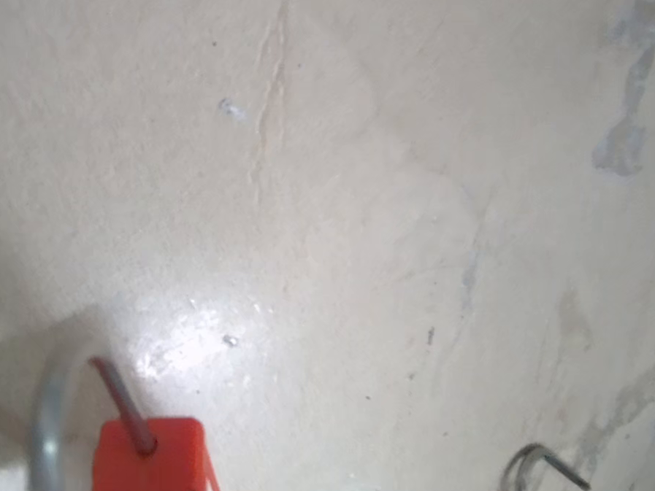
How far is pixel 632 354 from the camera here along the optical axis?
0.897 ft

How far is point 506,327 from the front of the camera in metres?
0.206

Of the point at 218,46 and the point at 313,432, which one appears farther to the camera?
the point at 313,432

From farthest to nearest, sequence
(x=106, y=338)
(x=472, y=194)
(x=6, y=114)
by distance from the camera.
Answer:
(x=472, y=194)
(x=106, y=338)
(x=6, y=114)

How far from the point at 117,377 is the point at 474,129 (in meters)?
0.126

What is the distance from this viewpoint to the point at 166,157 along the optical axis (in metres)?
0.105

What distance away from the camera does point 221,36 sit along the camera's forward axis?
110 millimetres

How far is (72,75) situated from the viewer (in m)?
0.089

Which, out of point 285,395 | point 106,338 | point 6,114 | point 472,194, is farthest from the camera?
point 472,194

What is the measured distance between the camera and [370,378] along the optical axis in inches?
6.45

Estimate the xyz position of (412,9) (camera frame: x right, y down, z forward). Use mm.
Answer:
(19, -57, 146)

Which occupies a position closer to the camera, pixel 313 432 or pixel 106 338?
pixel 106 338

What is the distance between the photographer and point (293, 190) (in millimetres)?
131

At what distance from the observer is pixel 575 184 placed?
21.4cm

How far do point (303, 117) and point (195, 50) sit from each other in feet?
0.108

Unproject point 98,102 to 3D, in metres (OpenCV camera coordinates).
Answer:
(-0.046, -0.028, 0.093)

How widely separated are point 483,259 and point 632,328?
0.373ft

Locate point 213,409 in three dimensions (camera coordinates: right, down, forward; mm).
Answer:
(-30, 41, 125)

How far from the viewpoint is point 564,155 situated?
0.205 metres

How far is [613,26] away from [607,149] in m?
0.038

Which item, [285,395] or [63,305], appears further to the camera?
[285,395]

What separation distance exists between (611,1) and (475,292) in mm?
97
